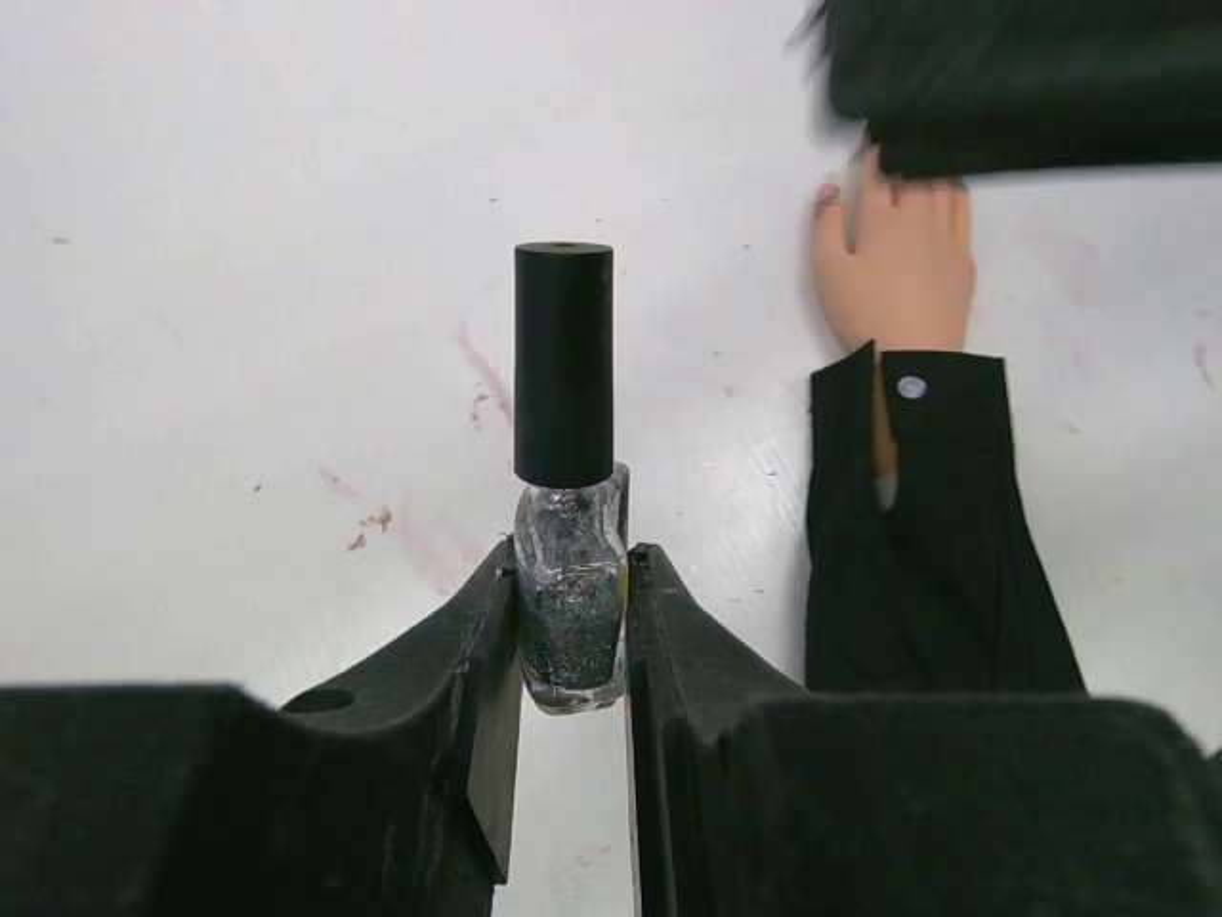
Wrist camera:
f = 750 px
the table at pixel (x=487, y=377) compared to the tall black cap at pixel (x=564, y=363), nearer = tall black cap
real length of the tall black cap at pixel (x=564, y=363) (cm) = 3.5
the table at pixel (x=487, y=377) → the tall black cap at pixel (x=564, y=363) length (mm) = 284
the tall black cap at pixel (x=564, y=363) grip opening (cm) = 1.5
